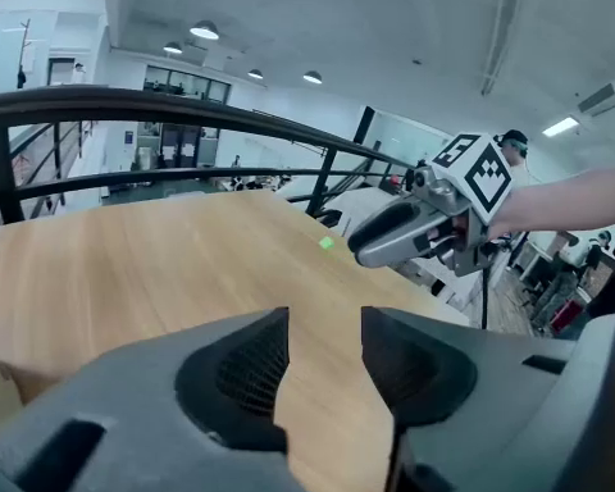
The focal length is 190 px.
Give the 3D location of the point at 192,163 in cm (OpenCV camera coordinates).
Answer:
(-390.2, -262.1, 562.8)

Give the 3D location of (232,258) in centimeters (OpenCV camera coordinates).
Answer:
(-15.1, 2.7, 38.6)

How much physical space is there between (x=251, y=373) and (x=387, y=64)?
5.29 metres

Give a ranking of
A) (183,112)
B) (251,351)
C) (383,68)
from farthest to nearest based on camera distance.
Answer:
(383,68) > (183,112) > (251,351)

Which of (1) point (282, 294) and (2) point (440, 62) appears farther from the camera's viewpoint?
(2) point (440, 62)

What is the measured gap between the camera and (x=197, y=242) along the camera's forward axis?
0.39 meters

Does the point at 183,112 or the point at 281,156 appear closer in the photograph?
the point at 183,112

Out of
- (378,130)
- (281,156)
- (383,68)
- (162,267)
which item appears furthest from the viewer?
(281,156)

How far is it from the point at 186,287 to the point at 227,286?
0.07m

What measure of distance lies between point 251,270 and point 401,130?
20.163ft

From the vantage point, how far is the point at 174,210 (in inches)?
17.27

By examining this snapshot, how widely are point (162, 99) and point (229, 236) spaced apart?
16.64 inches

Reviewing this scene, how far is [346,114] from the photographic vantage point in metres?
4.95

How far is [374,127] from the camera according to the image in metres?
5.01

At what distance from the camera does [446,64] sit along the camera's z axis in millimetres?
2237

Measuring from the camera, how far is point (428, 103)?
11.027ft

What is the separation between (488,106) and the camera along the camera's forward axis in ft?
8.42

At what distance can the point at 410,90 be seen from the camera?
336.2 cm

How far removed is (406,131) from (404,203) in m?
6.06

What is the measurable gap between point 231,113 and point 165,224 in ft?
1.37

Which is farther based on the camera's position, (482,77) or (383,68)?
(383,68)

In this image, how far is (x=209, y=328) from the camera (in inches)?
2.83

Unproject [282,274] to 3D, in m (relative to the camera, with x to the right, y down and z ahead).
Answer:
(-0.050, 0.059, 0.394)
